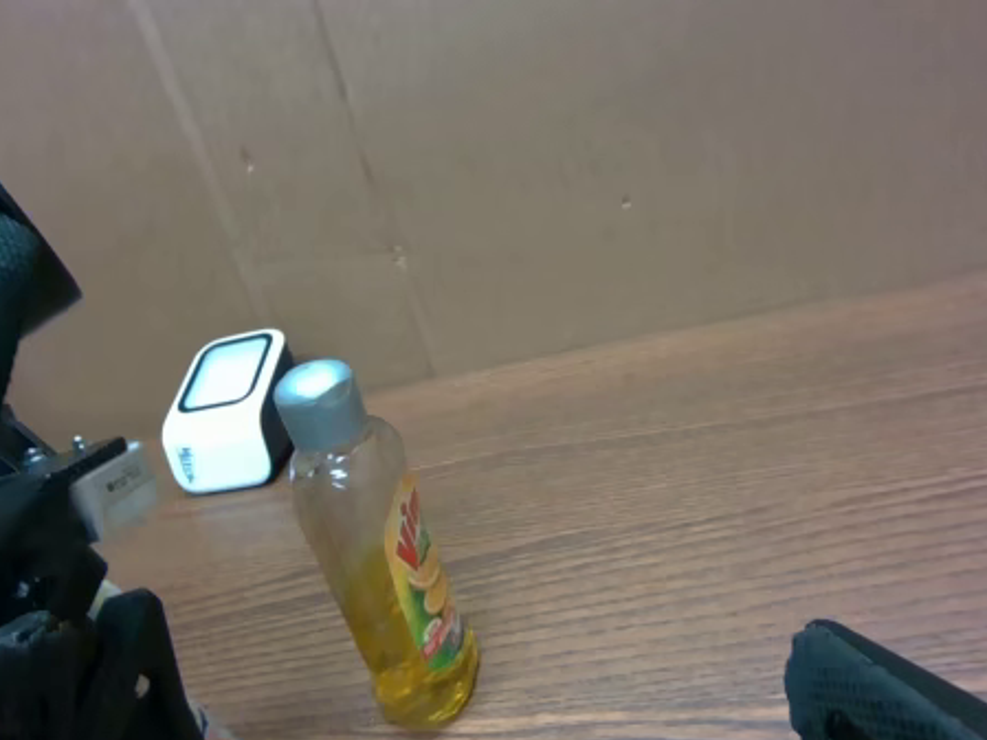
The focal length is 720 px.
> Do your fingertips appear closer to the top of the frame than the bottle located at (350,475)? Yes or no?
No
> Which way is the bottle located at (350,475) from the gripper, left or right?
Left
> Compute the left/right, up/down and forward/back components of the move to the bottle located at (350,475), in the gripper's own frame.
Left: 3.8 cm, then down: 7.1 cm, then forward: 16.3 cm
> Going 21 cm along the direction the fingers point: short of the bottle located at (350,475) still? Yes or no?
No
